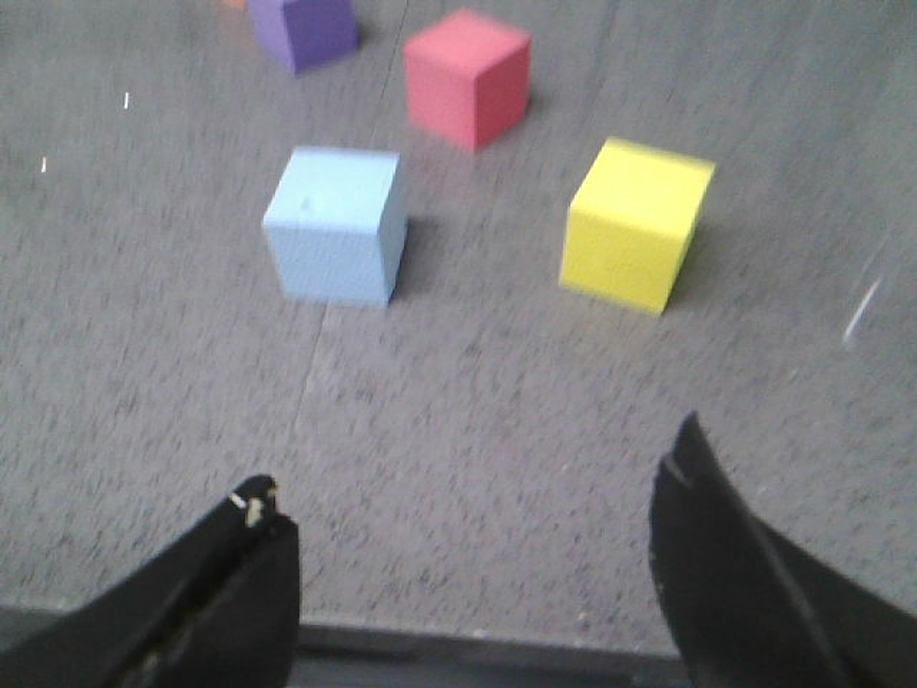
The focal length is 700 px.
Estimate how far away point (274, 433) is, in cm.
34.5
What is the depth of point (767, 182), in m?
0.46
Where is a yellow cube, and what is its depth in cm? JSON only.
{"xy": [638, 221], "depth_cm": 35.0}
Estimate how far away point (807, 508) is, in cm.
31.6
